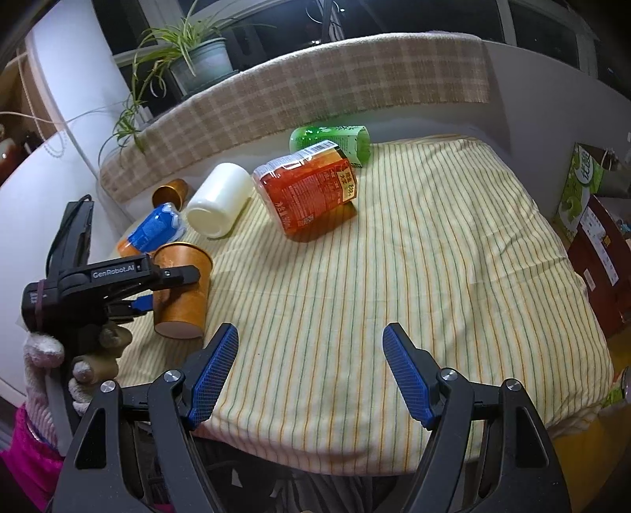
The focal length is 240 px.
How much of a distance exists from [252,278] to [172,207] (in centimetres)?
21.5

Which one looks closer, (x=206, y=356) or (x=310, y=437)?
(x=206, y=356)

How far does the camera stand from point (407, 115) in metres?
0.336

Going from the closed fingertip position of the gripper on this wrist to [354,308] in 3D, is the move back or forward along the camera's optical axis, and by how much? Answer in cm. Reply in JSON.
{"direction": "forward", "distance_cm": 6.7}

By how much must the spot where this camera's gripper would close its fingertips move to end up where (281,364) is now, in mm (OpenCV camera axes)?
(-25, 46, 53)

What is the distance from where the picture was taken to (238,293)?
248 mm

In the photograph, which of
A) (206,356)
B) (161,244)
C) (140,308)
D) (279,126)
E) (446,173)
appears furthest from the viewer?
(279,126)

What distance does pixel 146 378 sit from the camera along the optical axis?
205 mm

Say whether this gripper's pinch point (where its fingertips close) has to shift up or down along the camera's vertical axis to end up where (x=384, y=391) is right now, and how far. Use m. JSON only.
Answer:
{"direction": "down", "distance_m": 0.053}

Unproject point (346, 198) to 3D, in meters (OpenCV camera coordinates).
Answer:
(0.039, -0.070, 0.262)

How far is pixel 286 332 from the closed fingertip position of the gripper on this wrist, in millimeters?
79

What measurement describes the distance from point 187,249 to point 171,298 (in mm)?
55

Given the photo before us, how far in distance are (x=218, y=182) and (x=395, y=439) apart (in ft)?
1.122

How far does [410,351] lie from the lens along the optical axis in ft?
0.284

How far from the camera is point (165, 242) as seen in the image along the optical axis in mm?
348

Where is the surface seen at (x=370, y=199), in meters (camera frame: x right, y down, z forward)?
(0.072, -0.075, 0.281)

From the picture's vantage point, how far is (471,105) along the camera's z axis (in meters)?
0.292

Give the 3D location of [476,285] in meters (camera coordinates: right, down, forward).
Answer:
(0.135, 0.019, 0.165)

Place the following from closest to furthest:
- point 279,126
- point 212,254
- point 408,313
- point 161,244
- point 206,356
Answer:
point 206,356
point 408,313
point 212,254
point 161,244
point 279,126

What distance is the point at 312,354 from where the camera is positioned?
0.595 ft

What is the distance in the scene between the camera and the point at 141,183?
484 mm

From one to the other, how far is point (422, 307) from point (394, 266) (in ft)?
0.161

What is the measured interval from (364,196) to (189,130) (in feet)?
1.210

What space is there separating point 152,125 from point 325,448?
1.962ft

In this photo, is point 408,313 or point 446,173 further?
point 446,173

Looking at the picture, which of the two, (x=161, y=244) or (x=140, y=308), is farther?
(x=161, y=244)

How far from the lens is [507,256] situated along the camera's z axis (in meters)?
0.169
